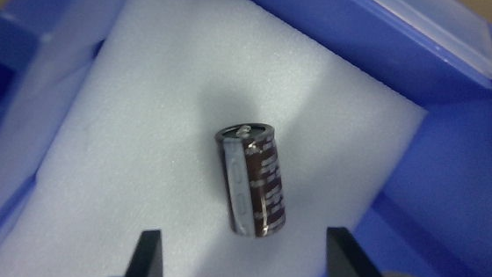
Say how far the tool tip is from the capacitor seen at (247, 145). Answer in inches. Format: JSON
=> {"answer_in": 2.4}
